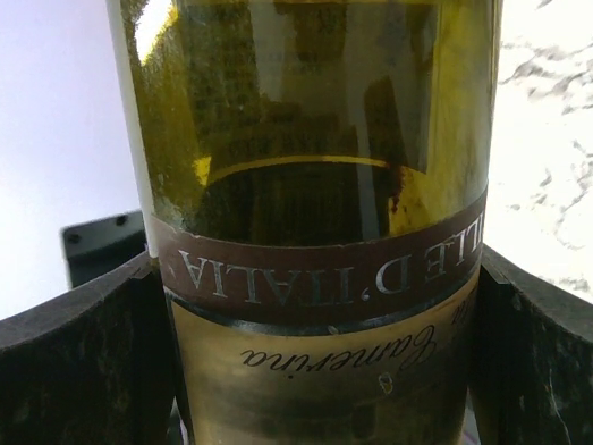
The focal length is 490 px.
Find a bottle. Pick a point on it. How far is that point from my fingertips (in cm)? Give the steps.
Where the fingertips would meet: at (326, 238), depth ≈ 14.9 cm
Bottle: at (314, 127), depth ≈ 7.5 cm
Forward = object depth − fingertip depth = 7.5 − 14.9 = -7.4 cm
Right of the fingertips ≈ 0.1 cm
Down from the fingertips ≈ -2.6 cm
Total distance = √(forward² + right² + down²) = √((-7.4)² + 0.1² + (-2.6)²) = 7.8 cm
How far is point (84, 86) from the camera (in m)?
0.73
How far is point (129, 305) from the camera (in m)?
0.09
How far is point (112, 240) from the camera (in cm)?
31.1
